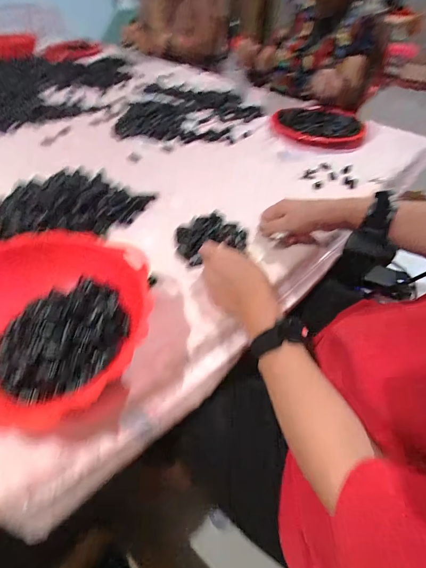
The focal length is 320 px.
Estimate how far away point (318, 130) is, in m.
0.911
